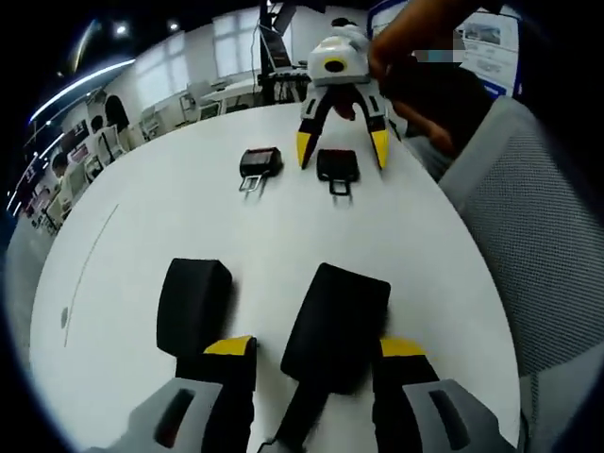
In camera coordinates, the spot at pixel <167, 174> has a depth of 286 millimetres.
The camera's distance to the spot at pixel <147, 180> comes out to 285 millimetres.
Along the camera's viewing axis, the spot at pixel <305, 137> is 235 millimetres out.
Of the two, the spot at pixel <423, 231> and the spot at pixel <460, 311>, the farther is the spot at pixel <423, 231>.
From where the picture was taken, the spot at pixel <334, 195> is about 211 millimetres away.
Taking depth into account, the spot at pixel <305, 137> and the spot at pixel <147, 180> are 319 millimetres apart.
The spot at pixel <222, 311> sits 128 millimetres from the camera.
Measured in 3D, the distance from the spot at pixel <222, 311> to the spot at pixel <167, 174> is 309 millimetres.
